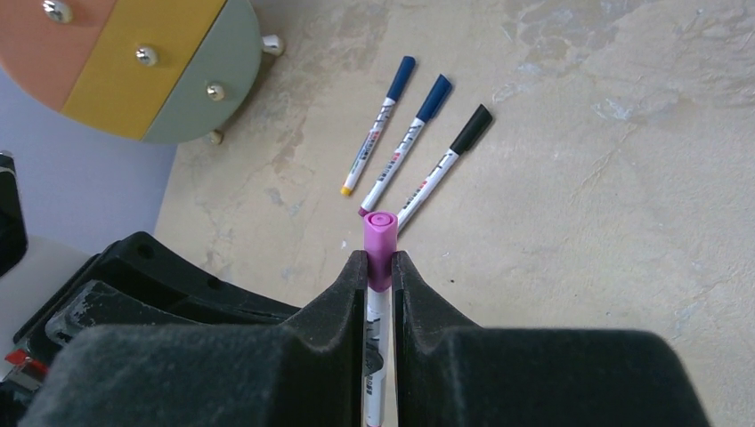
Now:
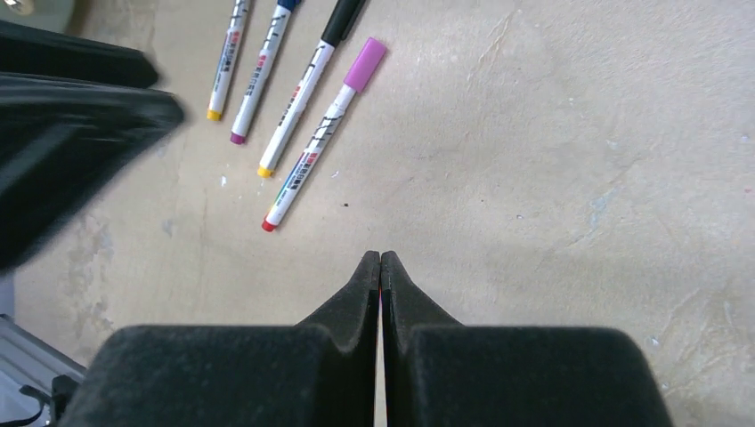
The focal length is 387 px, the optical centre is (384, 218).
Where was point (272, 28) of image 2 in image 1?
[409, 133]
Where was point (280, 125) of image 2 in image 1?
[404, 208]
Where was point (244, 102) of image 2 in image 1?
[375, 186]
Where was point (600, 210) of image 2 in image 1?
[684, 319]
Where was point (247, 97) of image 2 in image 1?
[378, 182]
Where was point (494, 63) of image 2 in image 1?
[595, 187]
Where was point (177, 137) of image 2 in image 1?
[309, 203]
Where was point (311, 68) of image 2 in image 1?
[438, 168]
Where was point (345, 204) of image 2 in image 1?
[452, 280]
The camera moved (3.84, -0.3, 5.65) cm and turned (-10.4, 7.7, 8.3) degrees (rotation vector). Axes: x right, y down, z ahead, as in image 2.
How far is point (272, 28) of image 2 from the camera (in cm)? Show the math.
Match in image 1: (409, 133)
Lens distortion: small
Without the rotation = (409, 133) rotated by (10.4, -7.7, -8.3) degrees = (338, 56)
Disparity in x = 338 - 272 = 66 px
Pixels from centre = 338 - 384 = -46 px
Depth = (focal length * move right - pixels from centre * move ahead) / disparity = (387 * 3.84 - (-46) * 5.65) / 66 = (1486.08 - (-259.9)) / 66 = 1745.98 / 66 = 26.5 cm
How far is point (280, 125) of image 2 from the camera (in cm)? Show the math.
Match in image 1: (404, 208)
Lens distortion: small
Without the rotation = (404, 208) rotated by (10.4, -7.7, -8.3) degrees = (345, 138)
Disparity in x = 345 - 280 = 65 px
Pixels from centre = 345 - 384 = -39 px
Depth = (focal length * move right - pixels from centre * move ahead) / disparity = (387 * 3.84 - (-39) * 5.65) / 65 = (1486.08 - (-220.35)) / 65 = 1706.43 / 65 = 26.3 cm
